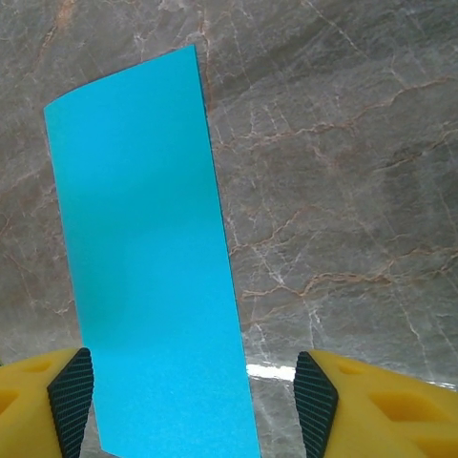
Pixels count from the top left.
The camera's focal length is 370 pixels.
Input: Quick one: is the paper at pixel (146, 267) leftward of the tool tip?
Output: yep
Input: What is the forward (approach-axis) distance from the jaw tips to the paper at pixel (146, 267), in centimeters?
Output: 8.2 centimeters
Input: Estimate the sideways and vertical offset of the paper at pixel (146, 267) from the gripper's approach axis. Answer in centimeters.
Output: 2.2 centimeters to the left / 2.3 centimeters down
